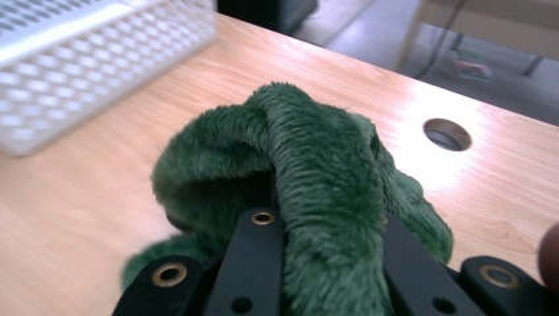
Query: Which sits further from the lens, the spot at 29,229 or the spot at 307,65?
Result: spot at 307,65
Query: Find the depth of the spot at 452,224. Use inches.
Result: 9
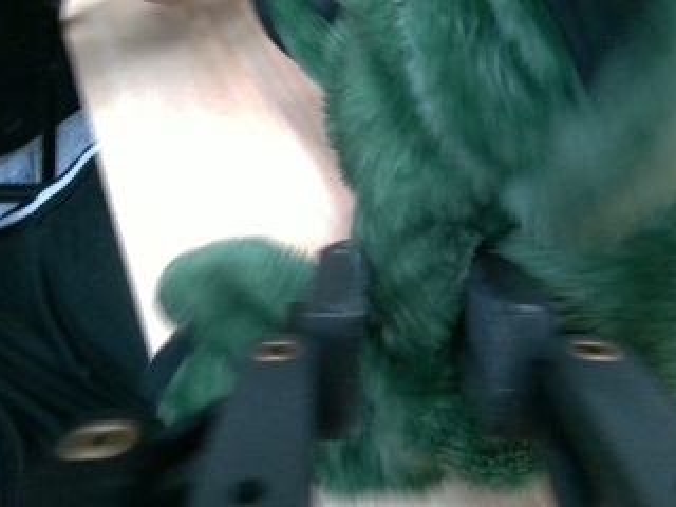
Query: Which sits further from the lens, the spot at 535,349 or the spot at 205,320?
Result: spot at 205,320
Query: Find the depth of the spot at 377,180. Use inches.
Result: 4
